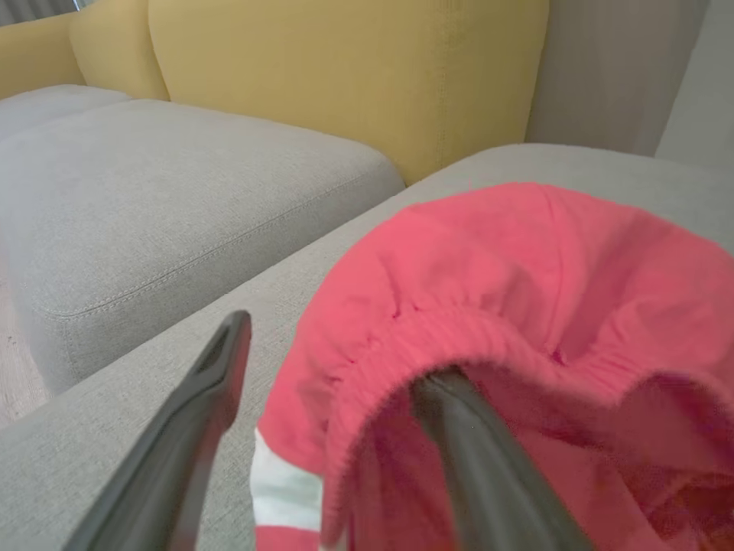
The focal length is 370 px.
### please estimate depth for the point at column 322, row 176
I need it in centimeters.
53.8 cm

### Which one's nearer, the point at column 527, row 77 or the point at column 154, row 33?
The point at column 527, row 77

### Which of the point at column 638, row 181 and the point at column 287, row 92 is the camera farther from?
The point at column 287, row 92

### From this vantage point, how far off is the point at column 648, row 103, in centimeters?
68.4 cm

